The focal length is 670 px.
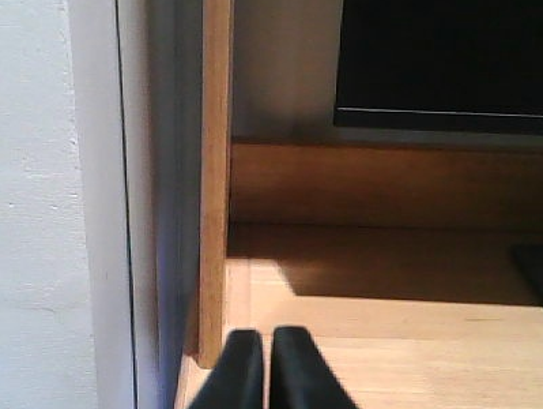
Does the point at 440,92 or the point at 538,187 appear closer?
the point at 440,92

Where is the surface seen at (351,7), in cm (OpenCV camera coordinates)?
(4.8, -11.7, 40.3)

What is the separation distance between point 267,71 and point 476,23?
0.23 meters

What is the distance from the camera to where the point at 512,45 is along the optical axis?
0.41 meters

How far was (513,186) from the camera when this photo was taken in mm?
620

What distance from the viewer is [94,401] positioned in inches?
16.02

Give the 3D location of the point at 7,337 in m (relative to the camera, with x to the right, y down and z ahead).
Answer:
(-0.151, 0.076, 0.386)

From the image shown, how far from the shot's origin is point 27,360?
39.5 centimetres

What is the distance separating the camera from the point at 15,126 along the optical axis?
13.01 inches

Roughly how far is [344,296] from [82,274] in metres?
0.22

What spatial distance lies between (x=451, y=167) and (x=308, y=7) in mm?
190

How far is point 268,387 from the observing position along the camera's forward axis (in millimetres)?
101

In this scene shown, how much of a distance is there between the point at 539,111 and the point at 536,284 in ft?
0.57

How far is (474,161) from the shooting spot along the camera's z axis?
0.61m

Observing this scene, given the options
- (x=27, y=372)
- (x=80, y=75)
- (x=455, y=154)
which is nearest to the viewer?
(x=80, y=75)

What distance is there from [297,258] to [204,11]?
27.4 cm

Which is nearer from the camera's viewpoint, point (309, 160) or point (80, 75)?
point (80, 75)

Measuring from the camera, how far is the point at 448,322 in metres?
0.50

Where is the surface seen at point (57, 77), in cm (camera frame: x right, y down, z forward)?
(-10.1, -6.0, 32.0)

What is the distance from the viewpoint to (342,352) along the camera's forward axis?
0.45 metres

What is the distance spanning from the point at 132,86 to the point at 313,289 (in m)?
0.21

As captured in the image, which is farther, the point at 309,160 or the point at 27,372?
the point at 309,160

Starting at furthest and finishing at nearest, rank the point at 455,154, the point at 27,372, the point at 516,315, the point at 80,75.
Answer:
the point at 455,154
the point at 516,315
the point at 27,372
the point at 80,75
